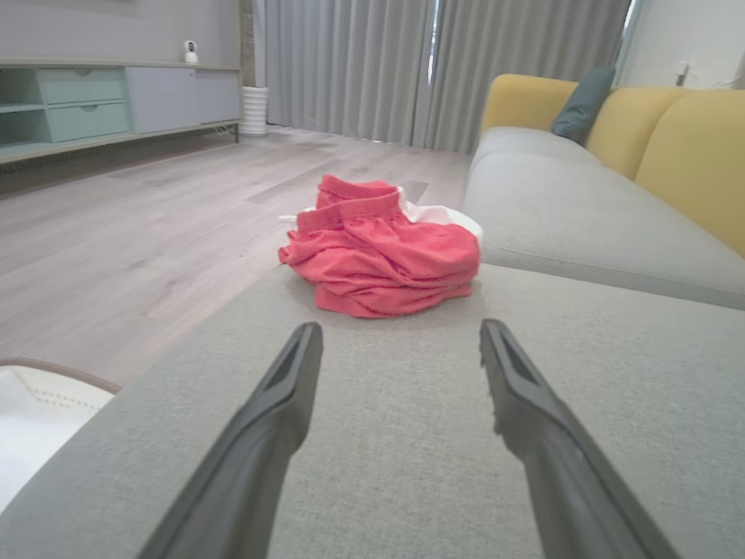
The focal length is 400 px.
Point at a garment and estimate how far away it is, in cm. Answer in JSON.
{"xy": [386, 263], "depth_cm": 35.4}
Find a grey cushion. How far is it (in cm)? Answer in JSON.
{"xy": [573, 223], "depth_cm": 75.8}
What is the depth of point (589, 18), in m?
3.083
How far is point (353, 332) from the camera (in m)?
0.348
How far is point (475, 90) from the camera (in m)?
3.490
